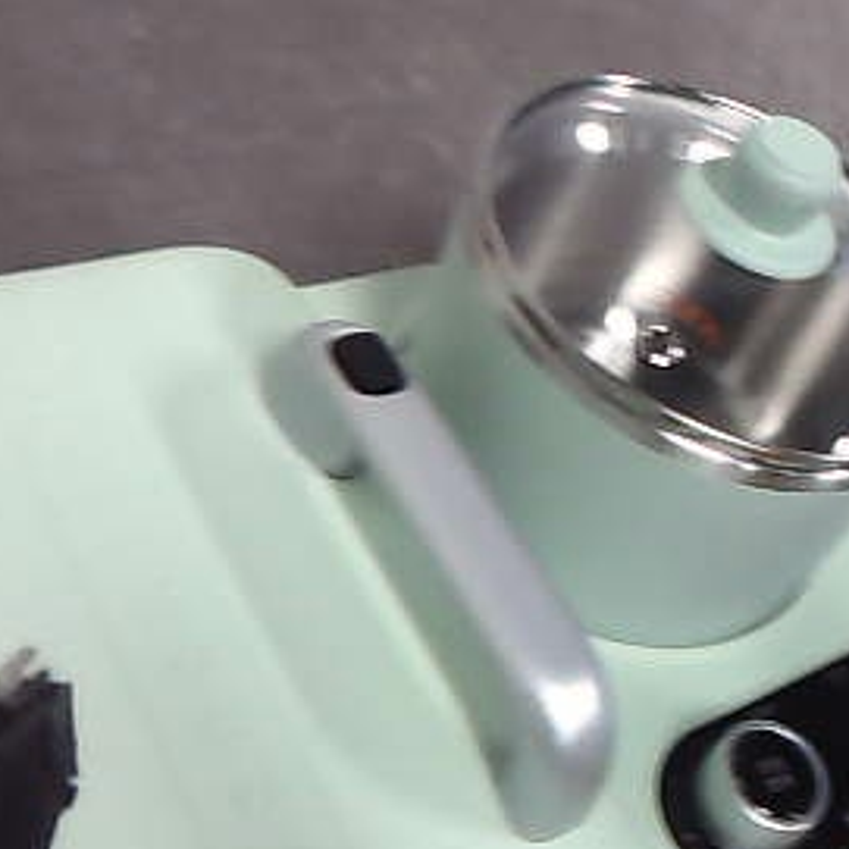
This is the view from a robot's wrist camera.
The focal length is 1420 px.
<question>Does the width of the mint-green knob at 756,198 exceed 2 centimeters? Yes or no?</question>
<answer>yes</answer>
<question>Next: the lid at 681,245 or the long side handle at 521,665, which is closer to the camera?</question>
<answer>the long side handle</answer>
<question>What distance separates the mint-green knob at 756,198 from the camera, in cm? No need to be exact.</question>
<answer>39 centimeters</answer>
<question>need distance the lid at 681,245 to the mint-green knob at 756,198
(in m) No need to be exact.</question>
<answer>0.03 meters</answer>
